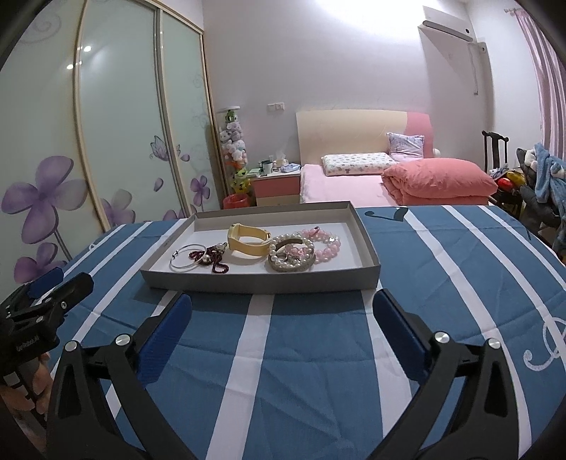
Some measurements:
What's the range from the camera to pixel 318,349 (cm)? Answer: 18.1 centimetres.
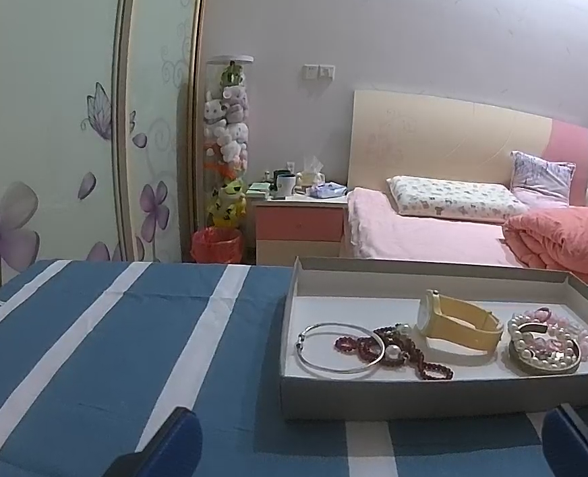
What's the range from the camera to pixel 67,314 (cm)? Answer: 38.3 centimetres.
